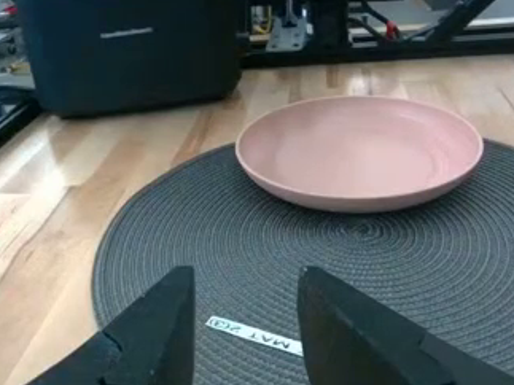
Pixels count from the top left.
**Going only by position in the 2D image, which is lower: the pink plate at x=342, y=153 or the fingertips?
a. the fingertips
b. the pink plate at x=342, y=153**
a.

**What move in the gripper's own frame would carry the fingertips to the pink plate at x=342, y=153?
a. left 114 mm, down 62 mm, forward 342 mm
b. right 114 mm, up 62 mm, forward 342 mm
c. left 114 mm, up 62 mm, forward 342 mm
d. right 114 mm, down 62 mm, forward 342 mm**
d.

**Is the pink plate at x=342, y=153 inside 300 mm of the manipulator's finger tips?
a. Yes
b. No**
b.

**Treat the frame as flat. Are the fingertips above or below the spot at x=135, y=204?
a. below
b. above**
a.

